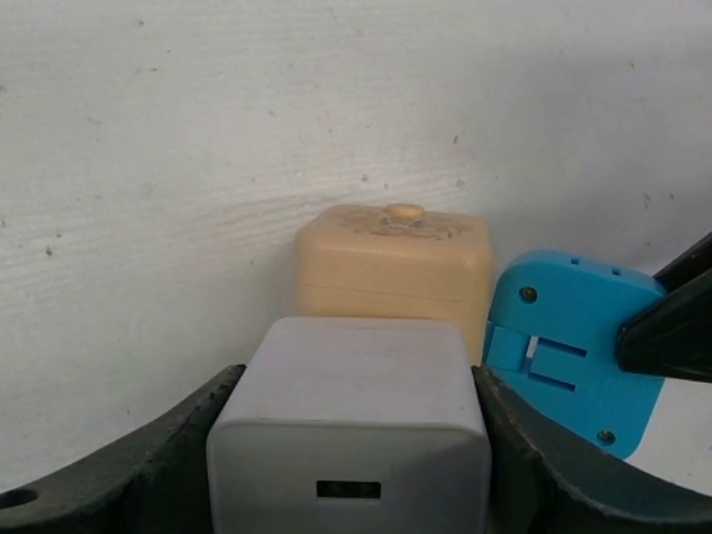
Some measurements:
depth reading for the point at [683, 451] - 26.6 cm.
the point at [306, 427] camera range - 10.4 cm.
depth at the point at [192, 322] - 21.8 cm.
